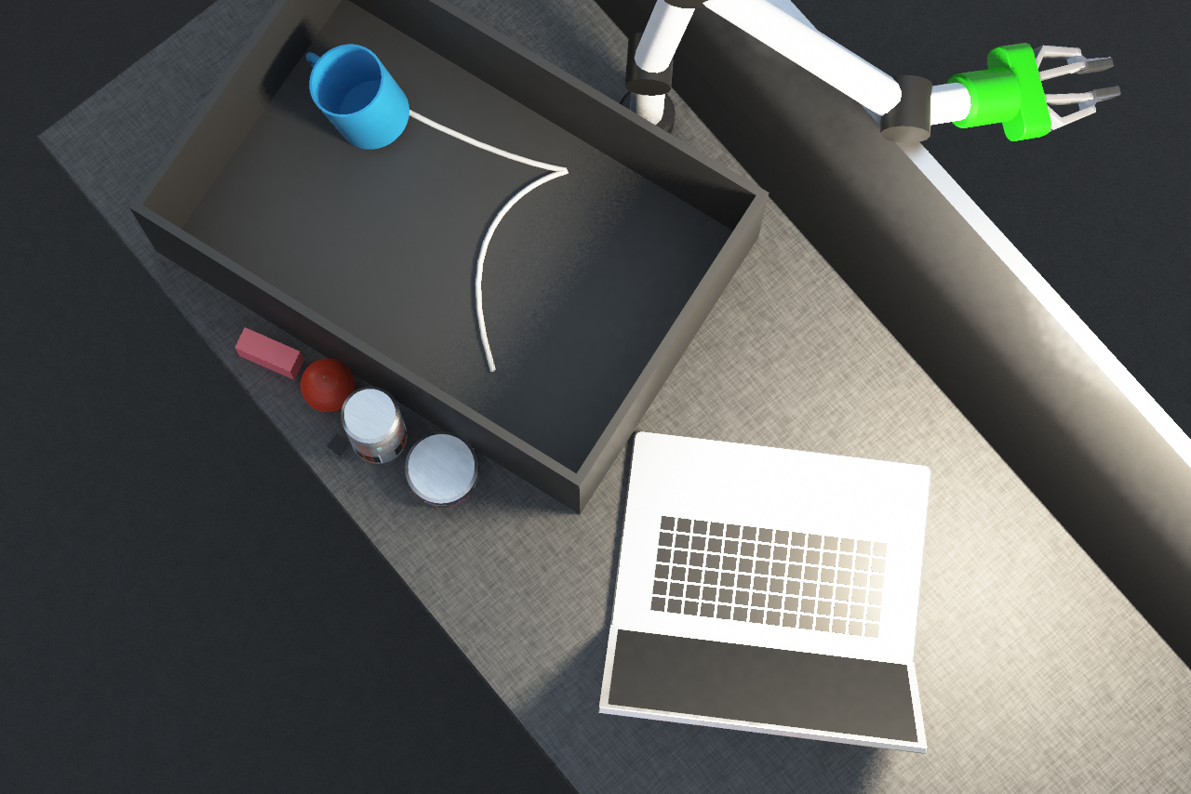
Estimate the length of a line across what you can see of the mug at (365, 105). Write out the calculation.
Real span ≈ 13.2 cm
Edges: (326, 53), (392, 142)
Apparent span = √((392 − 326)² + (142 − 53)²) = 111 px
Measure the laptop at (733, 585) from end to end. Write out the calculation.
Real span ≈ 35.0 cm
Edges: (617, 571), (918, 608)
Apparent span = √((918 − 617)² + (608 − 571)²) = 303 px
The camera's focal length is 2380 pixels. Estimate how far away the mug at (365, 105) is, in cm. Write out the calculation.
Distance from the camera = focal length × real span / apparent span = 2380 × 13.2 / 111 = 283.0 cm
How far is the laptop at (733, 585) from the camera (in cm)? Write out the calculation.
Distance from the camera = focal length × real span / apparent span = 2380 × 35.0 / 303 = 274.9 cm
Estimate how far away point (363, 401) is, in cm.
268.0
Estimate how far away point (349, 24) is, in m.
2.911
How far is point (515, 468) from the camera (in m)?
2.746
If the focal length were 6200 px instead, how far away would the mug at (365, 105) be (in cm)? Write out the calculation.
Distance from the camera = focal length × real span / apparent span = 6200 × 13.2 / 111 = 737.3 cm
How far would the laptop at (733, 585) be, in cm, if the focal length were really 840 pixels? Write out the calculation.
Distance from the camera = focal length × real span / apparent span = 840 × 35.0 / 303 = 97.0 cm
